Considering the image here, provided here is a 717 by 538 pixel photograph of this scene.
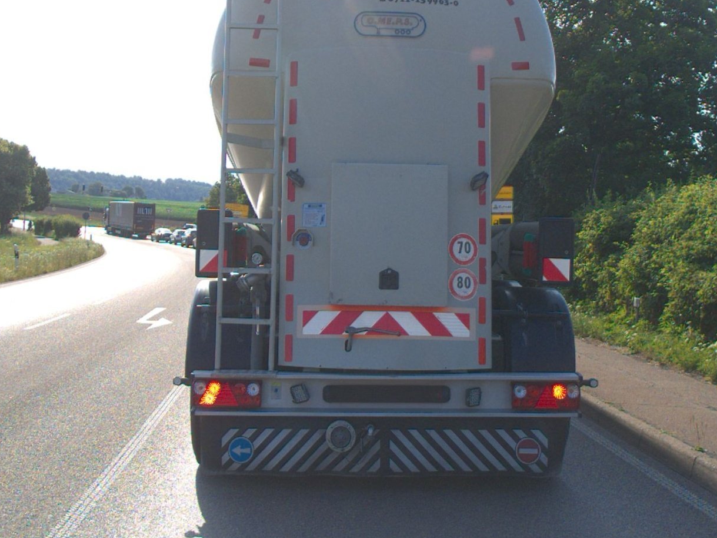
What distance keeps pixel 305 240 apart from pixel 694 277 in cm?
828

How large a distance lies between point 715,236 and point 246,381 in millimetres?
9156

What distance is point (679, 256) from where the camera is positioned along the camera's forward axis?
538 inches

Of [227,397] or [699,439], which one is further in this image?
[699,439]

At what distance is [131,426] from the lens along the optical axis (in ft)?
25.7

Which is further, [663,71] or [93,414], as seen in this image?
[663,71]

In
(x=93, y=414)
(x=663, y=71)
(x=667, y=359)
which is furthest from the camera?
(x=663, y=71)

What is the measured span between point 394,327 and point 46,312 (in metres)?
14.2

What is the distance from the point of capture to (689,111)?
2591 cm

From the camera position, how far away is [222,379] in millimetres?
5886

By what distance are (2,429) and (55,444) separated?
0.76 m

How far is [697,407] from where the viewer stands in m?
8.59

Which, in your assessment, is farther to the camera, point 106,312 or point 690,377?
point 106,312

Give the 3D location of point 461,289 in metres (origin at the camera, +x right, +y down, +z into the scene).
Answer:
(0.64, 0.12, 5.90)

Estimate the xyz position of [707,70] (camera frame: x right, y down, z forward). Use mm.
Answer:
(9364, -5083, 25442)

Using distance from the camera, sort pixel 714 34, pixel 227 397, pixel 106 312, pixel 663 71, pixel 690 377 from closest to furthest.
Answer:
pixel 227 397, pixel 690 377, pixel 106 312, pixel 663 71, pixel 714 34

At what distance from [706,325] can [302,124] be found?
953 centimetres

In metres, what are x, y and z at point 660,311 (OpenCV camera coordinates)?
(4.76, 0.63, 15.08)

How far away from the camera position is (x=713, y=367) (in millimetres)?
10488

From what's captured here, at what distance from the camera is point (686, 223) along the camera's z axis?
1443 cm

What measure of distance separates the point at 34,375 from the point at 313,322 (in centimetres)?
587

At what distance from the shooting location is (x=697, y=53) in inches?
967

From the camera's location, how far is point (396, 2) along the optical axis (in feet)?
20.0
